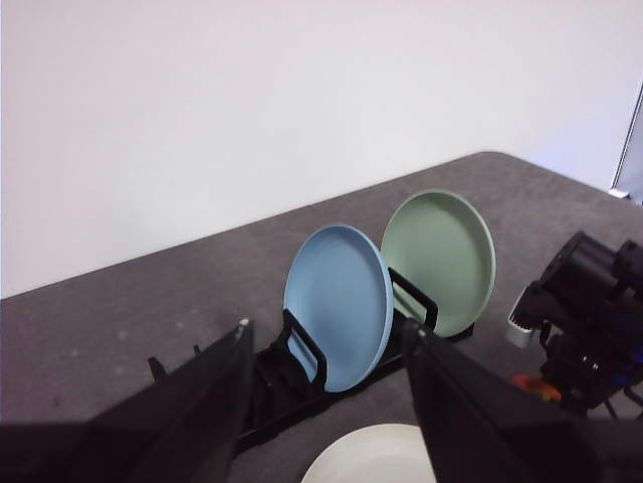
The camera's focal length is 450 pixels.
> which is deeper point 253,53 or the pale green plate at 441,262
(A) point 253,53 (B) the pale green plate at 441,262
(A)
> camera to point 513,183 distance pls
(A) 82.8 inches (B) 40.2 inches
(B)
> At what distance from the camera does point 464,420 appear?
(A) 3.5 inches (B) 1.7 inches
(A)
